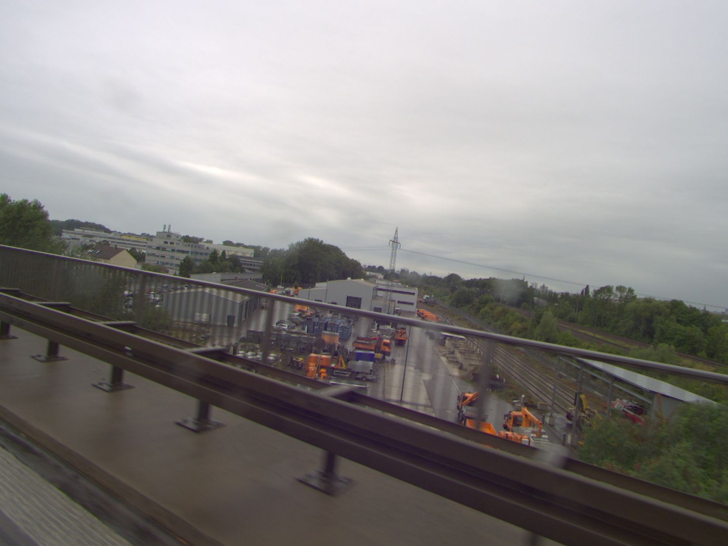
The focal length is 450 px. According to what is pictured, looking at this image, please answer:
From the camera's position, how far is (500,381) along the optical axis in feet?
226

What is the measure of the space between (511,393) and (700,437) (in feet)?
152

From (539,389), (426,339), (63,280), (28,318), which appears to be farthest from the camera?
(539,389)

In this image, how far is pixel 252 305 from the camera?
185 inches

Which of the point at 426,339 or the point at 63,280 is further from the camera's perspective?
the point at 63,280

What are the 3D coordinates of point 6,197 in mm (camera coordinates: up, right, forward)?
(8706, -42969, 56167)

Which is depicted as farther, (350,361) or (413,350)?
(350,361)

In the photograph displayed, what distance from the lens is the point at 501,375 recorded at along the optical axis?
73.0 m

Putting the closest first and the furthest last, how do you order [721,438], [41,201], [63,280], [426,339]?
[426,339]
[63,280]
[721,438]
[41,201]

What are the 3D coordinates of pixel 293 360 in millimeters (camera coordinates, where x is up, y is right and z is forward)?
(-12571, -10341, 66894)

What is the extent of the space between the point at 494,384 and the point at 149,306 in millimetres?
67534

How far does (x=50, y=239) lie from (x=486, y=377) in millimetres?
65170

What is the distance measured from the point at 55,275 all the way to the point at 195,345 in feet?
230

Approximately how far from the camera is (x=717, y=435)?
18.8 m

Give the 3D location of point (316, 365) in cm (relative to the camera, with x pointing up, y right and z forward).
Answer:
(-1227, -645, 6154)

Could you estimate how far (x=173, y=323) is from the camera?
5375mm

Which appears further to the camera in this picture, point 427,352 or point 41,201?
point 41,201

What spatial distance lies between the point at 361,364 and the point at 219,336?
6236 cm

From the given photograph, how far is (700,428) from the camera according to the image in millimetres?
19146

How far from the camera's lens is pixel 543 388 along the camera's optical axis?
73.2 m

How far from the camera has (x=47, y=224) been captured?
194 feet

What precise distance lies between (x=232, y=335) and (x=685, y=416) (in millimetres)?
23591

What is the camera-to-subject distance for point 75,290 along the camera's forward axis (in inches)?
269
